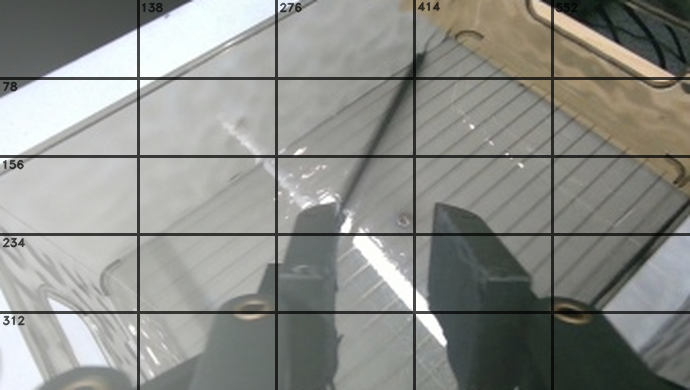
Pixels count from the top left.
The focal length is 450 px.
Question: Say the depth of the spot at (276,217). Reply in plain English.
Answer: 21.7cm.

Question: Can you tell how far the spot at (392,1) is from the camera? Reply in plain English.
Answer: Maybe 22.3cm.

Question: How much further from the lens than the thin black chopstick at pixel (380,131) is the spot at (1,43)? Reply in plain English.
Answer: By about 4.9cm.

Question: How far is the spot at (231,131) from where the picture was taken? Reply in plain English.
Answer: About 20.6cm.

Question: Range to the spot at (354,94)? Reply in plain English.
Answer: Approximately 25.0cm.

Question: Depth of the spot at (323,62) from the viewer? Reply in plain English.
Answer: Approximately 21.8cm.

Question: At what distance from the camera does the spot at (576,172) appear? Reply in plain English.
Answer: I'd estimate 22.1cm.

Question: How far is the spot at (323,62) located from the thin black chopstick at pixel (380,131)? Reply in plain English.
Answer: They're about 4.8cm apart.

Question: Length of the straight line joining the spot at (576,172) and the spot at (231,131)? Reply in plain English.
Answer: Estimated: 16.9cm.

